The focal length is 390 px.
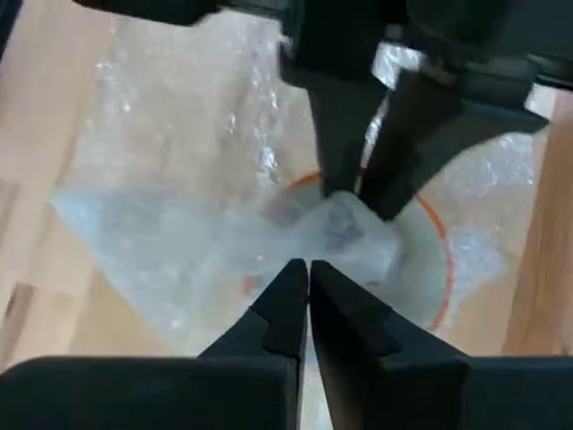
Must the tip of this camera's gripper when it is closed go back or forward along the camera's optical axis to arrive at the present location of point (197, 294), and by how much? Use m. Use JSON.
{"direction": "forward", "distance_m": 0.132}

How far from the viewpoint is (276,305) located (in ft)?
0.248

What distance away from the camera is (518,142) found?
264 mm

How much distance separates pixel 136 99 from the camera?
0.827ft

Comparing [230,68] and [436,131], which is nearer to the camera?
[436,131]

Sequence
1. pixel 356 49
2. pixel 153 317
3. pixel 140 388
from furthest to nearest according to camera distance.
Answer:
1. pixel 153 317
2. pixel 356 49
3. pixel 140 388

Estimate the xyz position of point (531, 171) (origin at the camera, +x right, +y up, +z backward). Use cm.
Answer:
(16.6, 2.9, -26.2)

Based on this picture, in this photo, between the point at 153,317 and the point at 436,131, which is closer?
the point at 436,131

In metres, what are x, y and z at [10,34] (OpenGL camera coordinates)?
(-0.182, 0.119, -0.250)

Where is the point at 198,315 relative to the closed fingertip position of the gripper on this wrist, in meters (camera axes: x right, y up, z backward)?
(-0.064, -0.044, -0.131)

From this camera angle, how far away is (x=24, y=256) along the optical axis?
238 millimetres

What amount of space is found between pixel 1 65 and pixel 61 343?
18.4 centimetres

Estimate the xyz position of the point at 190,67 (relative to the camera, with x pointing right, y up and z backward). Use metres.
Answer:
(-0.064, 0.098, -0.256)

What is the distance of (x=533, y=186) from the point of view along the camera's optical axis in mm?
261

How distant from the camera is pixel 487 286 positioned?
0.254m

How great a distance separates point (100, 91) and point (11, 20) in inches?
2.96

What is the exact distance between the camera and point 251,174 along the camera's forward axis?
0.252 meters

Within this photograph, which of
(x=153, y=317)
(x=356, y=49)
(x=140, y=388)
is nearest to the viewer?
(x=140, y=388)

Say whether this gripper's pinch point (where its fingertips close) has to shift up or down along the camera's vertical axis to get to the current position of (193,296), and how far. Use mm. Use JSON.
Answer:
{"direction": "down", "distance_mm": 32}

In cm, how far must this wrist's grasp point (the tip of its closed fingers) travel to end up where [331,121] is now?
5.2

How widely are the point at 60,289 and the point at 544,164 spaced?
328 mm

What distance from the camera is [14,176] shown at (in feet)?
0.796

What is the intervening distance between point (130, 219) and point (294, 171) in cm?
10.9

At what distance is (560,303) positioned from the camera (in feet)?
0.836

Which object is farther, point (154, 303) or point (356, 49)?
point (154, 303)

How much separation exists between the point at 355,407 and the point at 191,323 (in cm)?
19.0

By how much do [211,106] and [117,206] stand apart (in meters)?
0.088
